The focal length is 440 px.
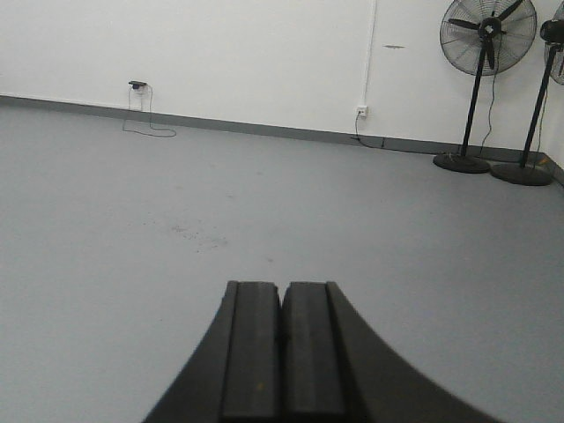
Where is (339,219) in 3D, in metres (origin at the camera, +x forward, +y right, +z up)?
(2.320, 0.310, -0.122)

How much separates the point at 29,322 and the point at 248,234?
98.0cm

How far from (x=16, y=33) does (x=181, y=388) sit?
466.8cm

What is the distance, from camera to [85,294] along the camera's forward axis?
5.403 ft

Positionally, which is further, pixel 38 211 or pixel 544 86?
pixel 544 86

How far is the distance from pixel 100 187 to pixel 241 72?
159.2cm

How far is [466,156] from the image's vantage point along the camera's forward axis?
129.34 inches

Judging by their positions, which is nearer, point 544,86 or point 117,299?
point 117,299

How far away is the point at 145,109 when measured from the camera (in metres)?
3.94

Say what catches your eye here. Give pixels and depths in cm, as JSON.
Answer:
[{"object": "socket", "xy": [360, 111], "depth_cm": 349.4}, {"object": "fan", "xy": [486, 36], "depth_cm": 289.4}]

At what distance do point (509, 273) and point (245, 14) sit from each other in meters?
2.65

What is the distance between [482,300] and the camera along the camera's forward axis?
1696 millimetres

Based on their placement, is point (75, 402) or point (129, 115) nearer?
point (75, 402)

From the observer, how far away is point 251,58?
3.55 meters

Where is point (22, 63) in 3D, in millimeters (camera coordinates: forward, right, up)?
(3975, -2342, 1215)

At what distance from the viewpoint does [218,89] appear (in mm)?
3721

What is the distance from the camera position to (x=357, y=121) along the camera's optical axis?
3565mm

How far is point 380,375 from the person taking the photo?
9.0 cm
